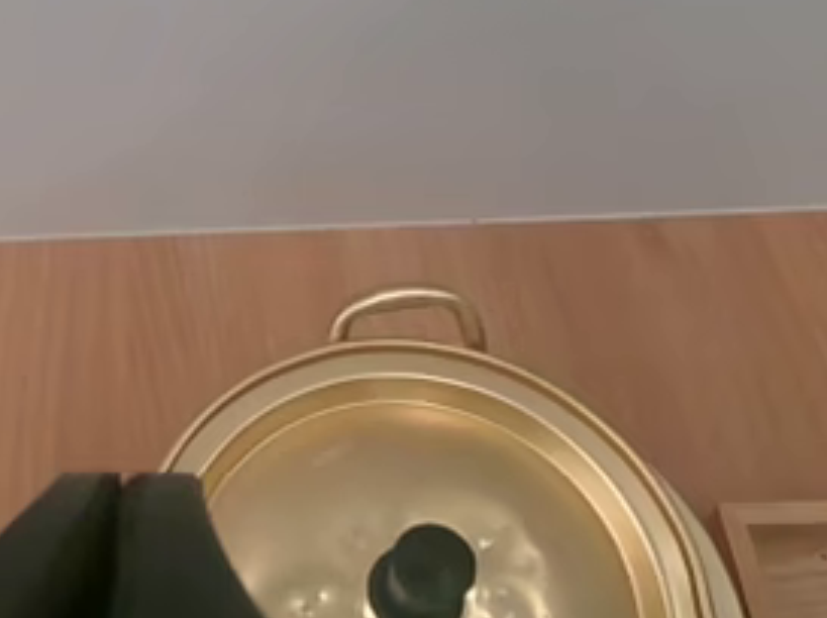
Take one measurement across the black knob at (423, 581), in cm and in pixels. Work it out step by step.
True span ≈ 2.7 cm
Opposite edges: (388, 549), (462, 616)
Span in the image = sqrt((462 - 388)^2 + (616 - 549)^2) = 100 px
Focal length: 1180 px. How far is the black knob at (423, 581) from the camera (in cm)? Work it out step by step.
Distance from the camera = focal length * true span / span in the image = 1180 * 2.7 / 100 = 31.9 cm
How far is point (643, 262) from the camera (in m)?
0.51
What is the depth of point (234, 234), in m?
0.52
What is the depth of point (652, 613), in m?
0.34
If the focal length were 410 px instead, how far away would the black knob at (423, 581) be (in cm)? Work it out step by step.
Distance from the camera = focal length * true span / span in the image = 410 * 2.7 / 100 = 11.1 cm
